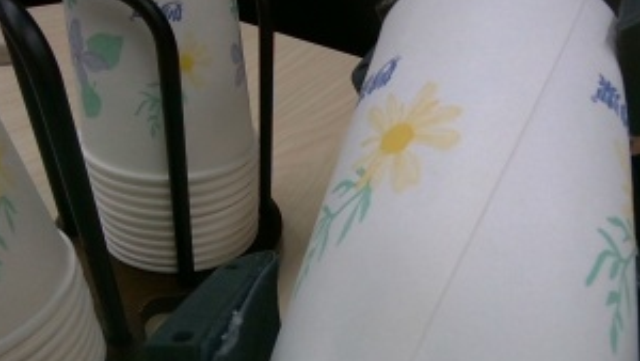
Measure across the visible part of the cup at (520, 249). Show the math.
Physical span: about 4.7 cm
Endpoints: (308, 249), (636, 249)
Apparent span = 636 - 308 = 328 px
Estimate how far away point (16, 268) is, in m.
0.12
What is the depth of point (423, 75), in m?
0.07
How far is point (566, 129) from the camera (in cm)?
6.4
